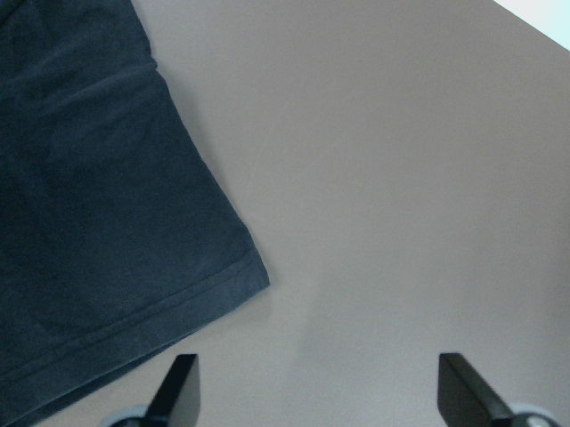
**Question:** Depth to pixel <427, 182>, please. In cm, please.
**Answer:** approximately 30.3 cm

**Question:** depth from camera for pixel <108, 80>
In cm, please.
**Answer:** approximately 27.5 cm

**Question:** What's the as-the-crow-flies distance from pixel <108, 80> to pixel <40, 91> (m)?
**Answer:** approximately 0.043 m

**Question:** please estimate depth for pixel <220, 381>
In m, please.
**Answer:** approximately 0.235 m

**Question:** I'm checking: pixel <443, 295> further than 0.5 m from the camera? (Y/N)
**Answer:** N

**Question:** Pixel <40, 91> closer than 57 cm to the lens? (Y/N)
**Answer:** Y

